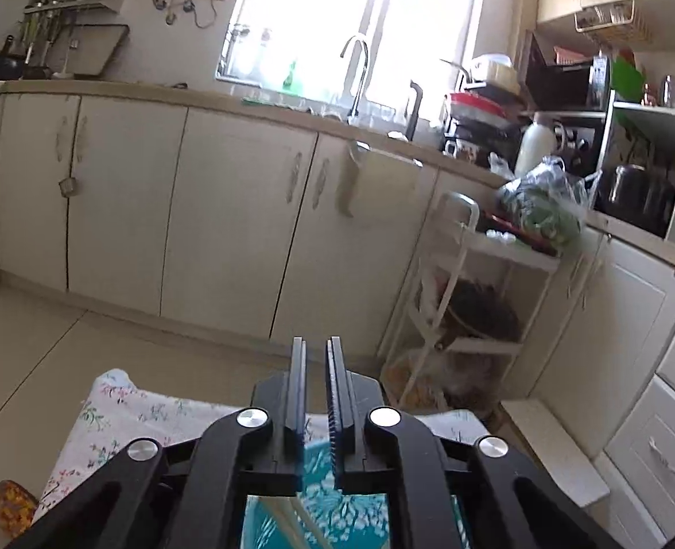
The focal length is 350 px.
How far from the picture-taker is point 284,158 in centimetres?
90.3

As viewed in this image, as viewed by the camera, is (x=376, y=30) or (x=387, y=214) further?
(x=376, y=30)

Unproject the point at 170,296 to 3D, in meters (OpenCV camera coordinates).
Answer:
(-0.515, 0.071, 1.005)

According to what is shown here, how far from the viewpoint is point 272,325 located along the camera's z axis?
3.573 feet

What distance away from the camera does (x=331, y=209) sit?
971 mm

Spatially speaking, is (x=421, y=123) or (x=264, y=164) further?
(x=421, y=123)

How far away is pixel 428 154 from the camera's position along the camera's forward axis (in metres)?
0.96

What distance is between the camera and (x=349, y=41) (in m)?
1.26

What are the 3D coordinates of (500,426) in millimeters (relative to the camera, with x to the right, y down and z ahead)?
(419, 387, 770)

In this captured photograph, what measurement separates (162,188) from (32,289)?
687mm

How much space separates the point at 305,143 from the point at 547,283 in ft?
2.67

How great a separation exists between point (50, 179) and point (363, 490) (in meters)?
1.21

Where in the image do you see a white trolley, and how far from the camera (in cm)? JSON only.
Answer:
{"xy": [461, 300], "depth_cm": 103.3}

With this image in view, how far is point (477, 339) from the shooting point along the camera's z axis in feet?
3.12

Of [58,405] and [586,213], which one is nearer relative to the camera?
[58,405]

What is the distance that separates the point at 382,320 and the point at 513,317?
43.8 centimetres

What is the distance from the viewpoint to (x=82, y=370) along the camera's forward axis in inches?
31.24

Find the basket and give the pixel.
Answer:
[359, 511]

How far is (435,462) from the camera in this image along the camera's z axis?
6.5cm
